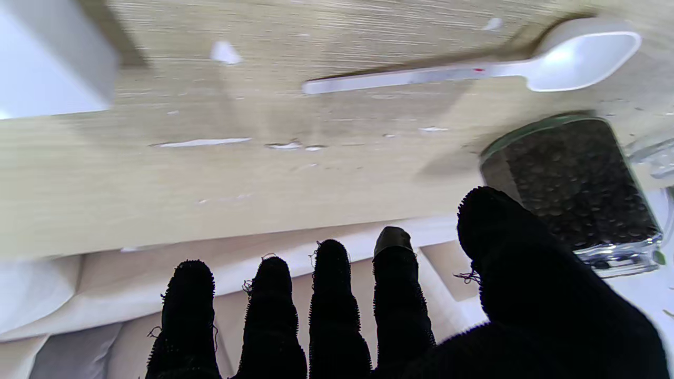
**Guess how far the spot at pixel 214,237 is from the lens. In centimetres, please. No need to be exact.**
52 cm

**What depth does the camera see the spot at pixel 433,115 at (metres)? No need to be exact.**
0.23 m

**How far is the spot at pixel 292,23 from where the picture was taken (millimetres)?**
133 mm

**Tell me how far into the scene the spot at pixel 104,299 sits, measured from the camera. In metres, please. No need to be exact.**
0.52 m

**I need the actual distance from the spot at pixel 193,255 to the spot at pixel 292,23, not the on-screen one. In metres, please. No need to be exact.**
0.52 m

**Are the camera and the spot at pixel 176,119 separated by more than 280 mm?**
no

